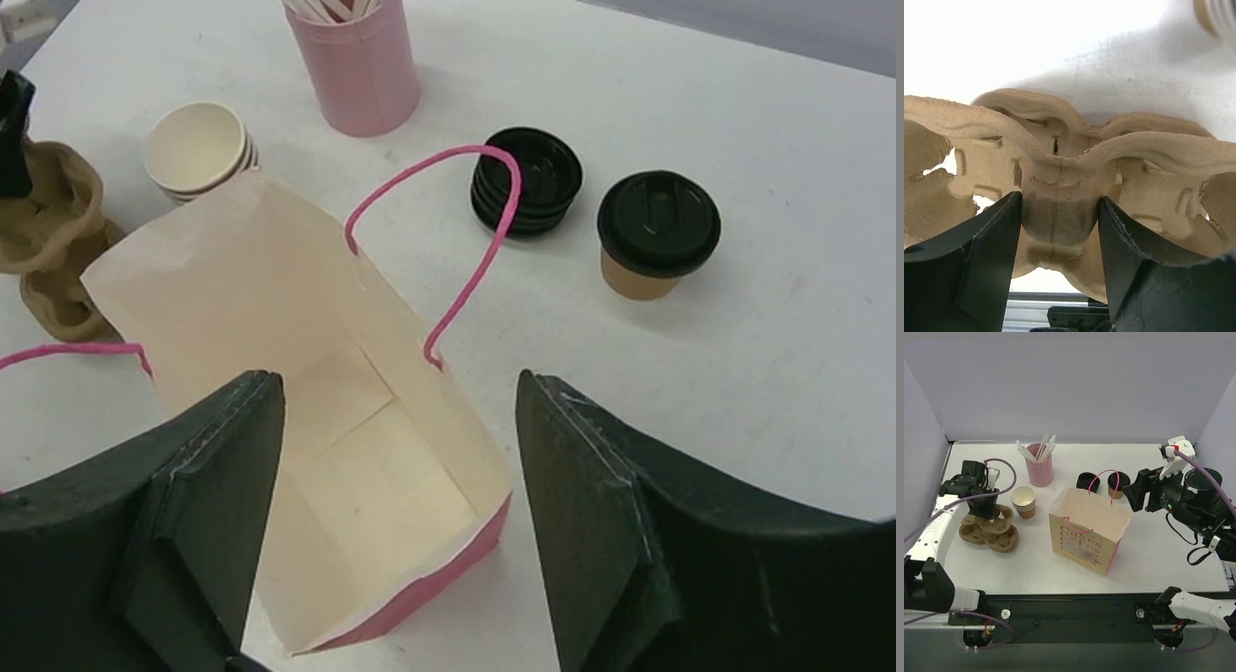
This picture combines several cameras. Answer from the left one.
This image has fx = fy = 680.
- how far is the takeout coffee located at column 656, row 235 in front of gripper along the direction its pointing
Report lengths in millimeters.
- 249 millimeters ahead.
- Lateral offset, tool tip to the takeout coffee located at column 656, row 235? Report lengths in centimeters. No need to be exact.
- Close to 19 centimeters right.
